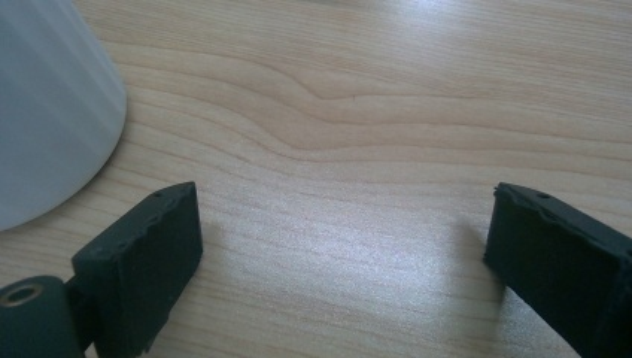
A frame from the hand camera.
[request] Calculate the distance from point <334, 82> to point <477, 228>.
A: 12 mm B: 22 mm C: 41 mm D: 76 mm
[reply] D: 76 mm
[request] need distance point <458, 217> to point <134, 88>
A: 30 mm B: 131 mm C: 63 mm
[reply] B: 131 mm
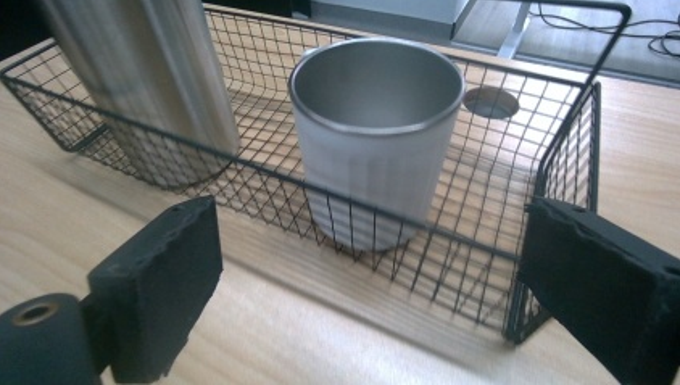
[request] Calculate the distance from point <414, 131> to point <377, 350>.
A: 239 mm B: 120 mm C: 30 mm D: 60 mm
[reply] B: 120 mm
[request] need distance point <137, 52> to point <26, 128>
A: 827 mm B: 234 mm C: 440 mm D: 125 mm
[reply] B: 234 mm
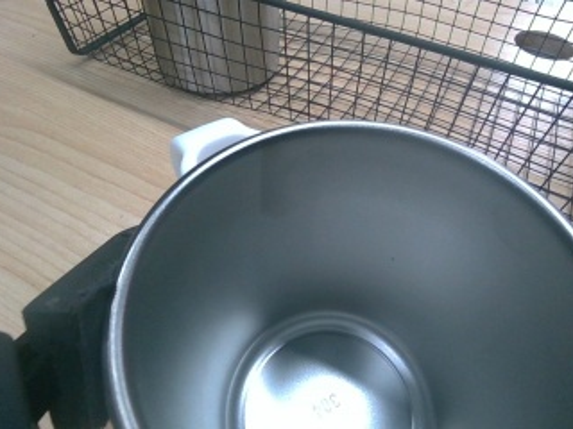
[request] Calculate the distance from point <251, 63> to point <294, 106>.
A: 21 mm B: 39 mm
[reply] B: 39 mm
[request] need distance point <319, 83> to point <18, 126>
A: 196 mm B: 481 mm C: 126 mm D: 307 mm
[reply] A: 196 mm
